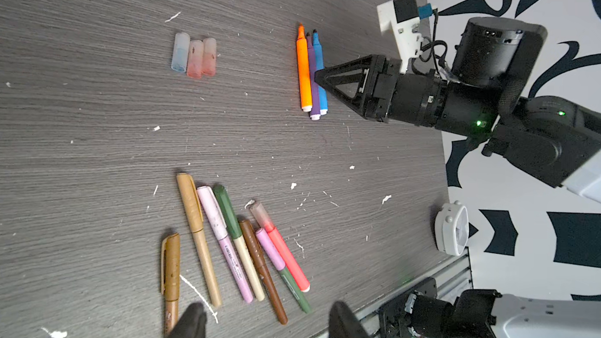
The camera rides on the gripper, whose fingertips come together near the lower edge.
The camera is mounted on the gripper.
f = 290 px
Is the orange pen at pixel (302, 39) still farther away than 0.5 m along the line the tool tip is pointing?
no
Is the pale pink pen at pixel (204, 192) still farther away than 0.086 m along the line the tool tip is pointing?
yes
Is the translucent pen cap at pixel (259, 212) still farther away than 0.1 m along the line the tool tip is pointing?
yes
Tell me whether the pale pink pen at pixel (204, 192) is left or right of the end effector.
Left, no doubt.
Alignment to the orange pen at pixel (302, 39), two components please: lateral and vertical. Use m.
Move 0.060 m to the right and 0.036 m up to align with the orange pen at pixel (302, 39).
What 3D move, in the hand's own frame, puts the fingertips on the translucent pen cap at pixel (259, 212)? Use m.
Using the gripper's own axes, the move from the fingertips to the translucent pen cap at pixel (259, 212) is 0.003 m to the left, 0.129 m down and 0.225 m forward.
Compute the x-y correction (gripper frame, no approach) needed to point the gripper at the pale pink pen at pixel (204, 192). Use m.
Aligning the claw with the pale pink pen at pixel (204, 192) in the gripper's own frame takes 0.061 m to the left and 0.083 m down.
